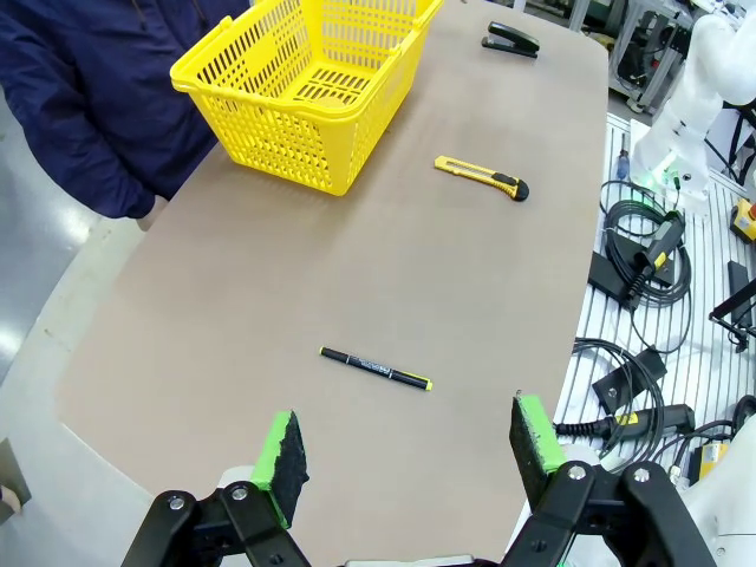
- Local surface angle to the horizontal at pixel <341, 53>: 84 degrees
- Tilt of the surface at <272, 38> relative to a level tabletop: 83 degrees
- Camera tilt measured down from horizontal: 64 degrees
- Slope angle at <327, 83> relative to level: 0 degrees
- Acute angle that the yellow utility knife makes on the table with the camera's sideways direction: 26 degrees
